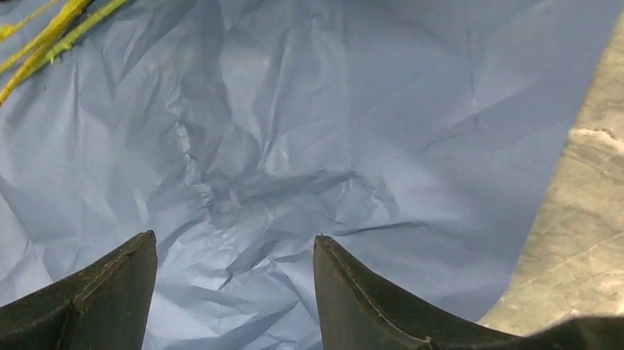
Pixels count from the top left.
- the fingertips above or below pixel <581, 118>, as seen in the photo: below
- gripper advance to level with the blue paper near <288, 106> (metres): 0.10
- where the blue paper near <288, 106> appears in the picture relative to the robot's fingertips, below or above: above
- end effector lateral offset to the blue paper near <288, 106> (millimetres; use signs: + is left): -26
